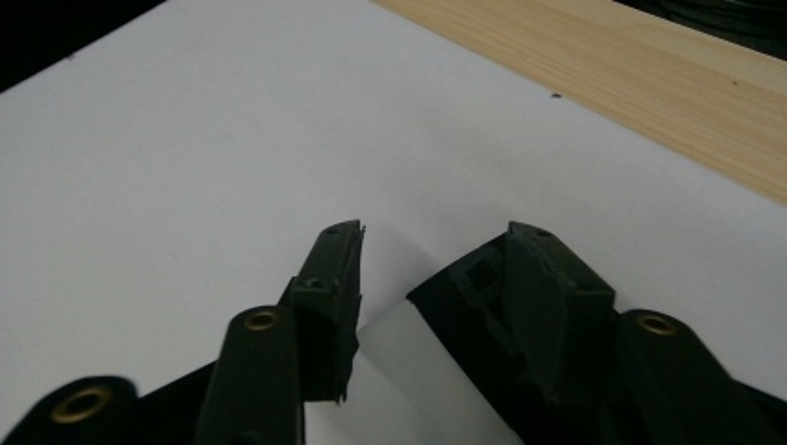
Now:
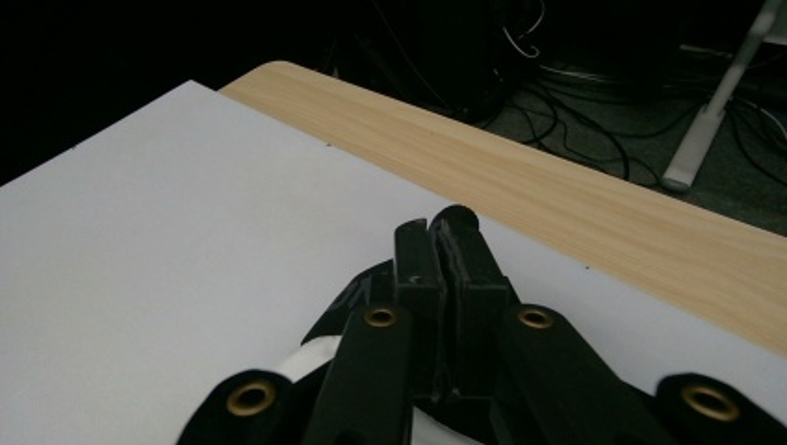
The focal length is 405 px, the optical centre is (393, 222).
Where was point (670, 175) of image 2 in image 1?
out of view
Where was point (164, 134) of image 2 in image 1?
[221, 44]
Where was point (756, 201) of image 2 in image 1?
out of view
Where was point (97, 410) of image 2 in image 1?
out of view
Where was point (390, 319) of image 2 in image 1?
on the gripper
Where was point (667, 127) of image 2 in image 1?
out of view
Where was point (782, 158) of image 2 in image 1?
out of view
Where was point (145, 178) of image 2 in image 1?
[191, 132]
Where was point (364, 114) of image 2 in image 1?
[578, 32]
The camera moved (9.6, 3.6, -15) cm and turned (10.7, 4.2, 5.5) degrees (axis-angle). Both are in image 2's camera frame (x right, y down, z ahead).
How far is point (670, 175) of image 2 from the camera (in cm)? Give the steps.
Match in image 1: out of view, so can't triangulate
Estimated depth ≈ 109.5 cm
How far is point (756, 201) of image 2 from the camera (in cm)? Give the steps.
Match in image 1: out of view, so can't triangulate
Estimated depth ≈ 105.1 cm
